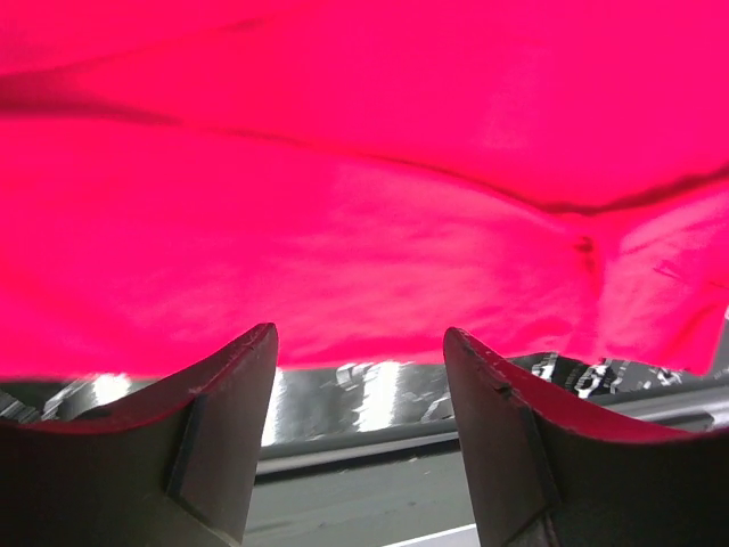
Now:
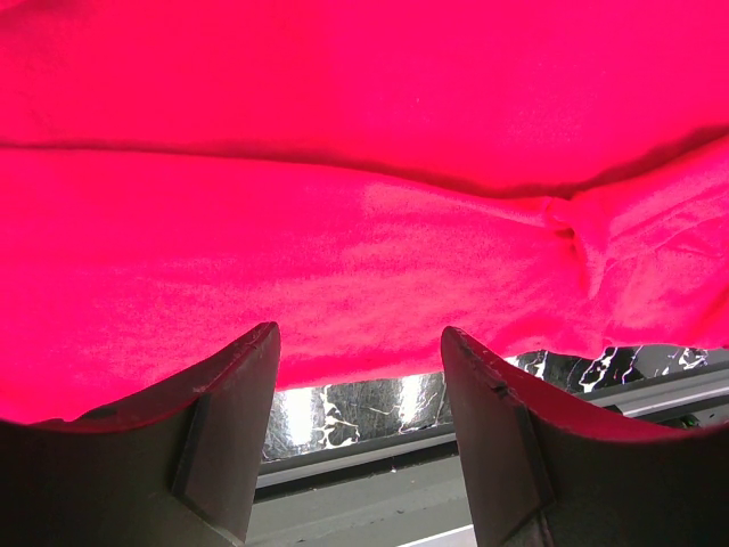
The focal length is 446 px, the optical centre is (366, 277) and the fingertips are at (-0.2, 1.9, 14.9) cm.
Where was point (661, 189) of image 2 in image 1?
[659, 217]
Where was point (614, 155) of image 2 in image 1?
[625, 187]
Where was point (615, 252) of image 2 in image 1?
[620, 269]
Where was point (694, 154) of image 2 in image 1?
[686, 191]
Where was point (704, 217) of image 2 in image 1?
[685, 247]
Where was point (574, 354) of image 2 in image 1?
[578, 359]
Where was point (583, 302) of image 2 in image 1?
[590, 311]
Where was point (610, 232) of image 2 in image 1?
[619, 250]
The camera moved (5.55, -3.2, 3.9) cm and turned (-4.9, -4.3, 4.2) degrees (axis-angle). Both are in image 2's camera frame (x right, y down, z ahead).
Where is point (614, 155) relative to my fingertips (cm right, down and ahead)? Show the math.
In image 1: (625, 187)
Lens distortion: small
Without the rotation = (625, 187) rotated by (4.9, 4.3, -4.2) degrees = (669, 119)
Disparity in x = 669 - 614 = 55 px
Pixels from centre = 669 - 366 = 303 px
Depth = (focal length * move right - pixels from centre * move ahead) / disparity = (446 * 5.55 - 303 * 3.9) / 55 = (2475.3 - 1181.7) / 55 = 1293.6 / 55 = 23.5 cm
Right of the camera ≈ 13.2 cm
Down from the camera ≈ -6.6 cm
Offset = (right, down, depth) - fingertips = (13.2, -6.6, 23.5) - (-0.2, 1.9, 14.9) = (13.4, -8.5, 8.6) cm
Between the fingers? no
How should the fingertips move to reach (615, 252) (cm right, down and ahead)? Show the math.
In image 1: (620, 269)
Lens distortion: small
Without the rotation = (620, 269) rotated by (4.9, 4.3, -4.2) degrees = (666, 208)
Disparity in x = 666 - 615 = 51 px
Pixels from centre = 666 - 366 = 300 px
Depth = (focal length * move right - pixels from centre * move ahead) / disparity = (446 * 5.55 - 300 * 3.9) / 51 = (2475.3 - 1170) / 51 = 1305.3 / 51 = 25.6 cm
Right of the camera ≈ 14.4 cm
Down from the camera ≈ -1.5 cm
Offset = (right, down, depth) - fingertips = (14.4, -1.5, 25.6) - (-0.2, 1.9, 14.9) = (14.6, -3.4, 10.7) cm
Between the fingers? no
